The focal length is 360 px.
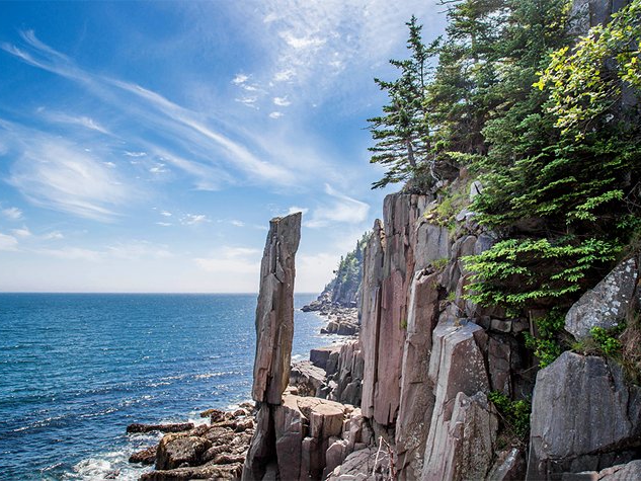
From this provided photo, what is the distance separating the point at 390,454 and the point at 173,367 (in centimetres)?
5950

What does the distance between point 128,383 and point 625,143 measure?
5622 cm

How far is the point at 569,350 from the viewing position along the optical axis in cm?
886

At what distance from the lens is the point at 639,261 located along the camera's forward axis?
29.3ft

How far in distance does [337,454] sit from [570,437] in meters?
14.1

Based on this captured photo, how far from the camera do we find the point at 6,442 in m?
29.1

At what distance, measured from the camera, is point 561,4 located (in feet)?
46.2

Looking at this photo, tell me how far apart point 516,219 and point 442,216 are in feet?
14.1

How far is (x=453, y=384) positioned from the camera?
35.2ft

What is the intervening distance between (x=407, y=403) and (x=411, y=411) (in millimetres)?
301

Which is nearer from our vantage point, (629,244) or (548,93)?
(629,244)

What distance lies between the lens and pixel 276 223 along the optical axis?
25.3m

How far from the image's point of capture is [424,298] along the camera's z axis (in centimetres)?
1414

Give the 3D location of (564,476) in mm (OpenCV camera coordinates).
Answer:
(5387, 5227, 8120)

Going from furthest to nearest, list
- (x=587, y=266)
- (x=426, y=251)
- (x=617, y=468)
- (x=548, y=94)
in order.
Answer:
(x=426, y=251) → (x=548, y=94) → (x=587, y=266) → (x=617, y=468)

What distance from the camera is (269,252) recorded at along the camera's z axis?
82.9 feet

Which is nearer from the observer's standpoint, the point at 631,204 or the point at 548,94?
the point at 631,204

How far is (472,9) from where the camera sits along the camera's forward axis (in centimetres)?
2010

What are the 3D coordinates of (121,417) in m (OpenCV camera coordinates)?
(-20.68, 18.35, 36.14)

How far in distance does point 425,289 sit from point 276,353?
13.5 meters

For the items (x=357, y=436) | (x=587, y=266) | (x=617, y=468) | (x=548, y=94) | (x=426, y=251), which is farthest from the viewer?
(x=357, y=436)

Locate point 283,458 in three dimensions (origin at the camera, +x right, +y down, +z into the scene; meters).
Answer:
(-2.26, 13.01, 21.23)

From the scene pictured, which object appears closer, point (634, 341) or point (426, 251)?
point (634, 341)
